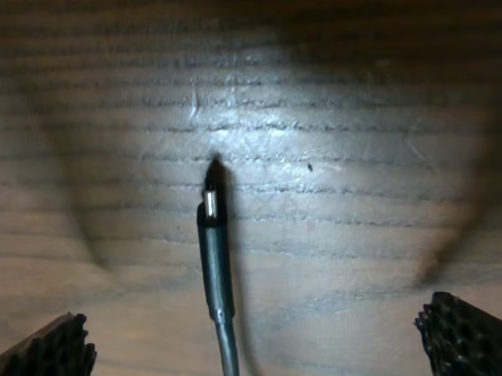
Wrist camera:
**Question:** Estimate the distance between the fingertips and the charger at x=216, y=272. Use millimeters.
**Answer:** 23 millimeters in a straight line.

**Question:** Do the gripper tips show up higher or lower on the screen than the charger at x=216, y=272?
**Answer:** In the picture, the gripper tips appear lower than the charger at x=216, y=272.

